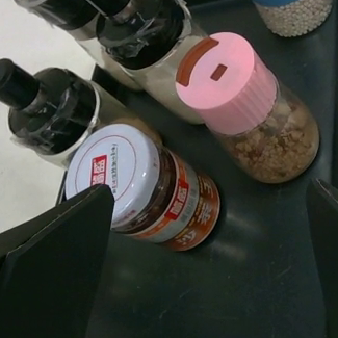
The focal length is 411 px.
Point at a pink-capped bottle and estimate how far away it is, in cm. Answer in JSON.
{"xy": [231, 87], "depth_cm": 20.5}
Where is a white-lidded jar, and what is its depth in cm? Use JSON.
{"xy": [132, 186], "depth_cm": 22.3}
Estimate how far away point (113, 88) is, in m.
0.400
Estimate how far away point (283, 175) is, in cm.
27.5
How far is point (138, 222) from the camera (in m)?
0.234
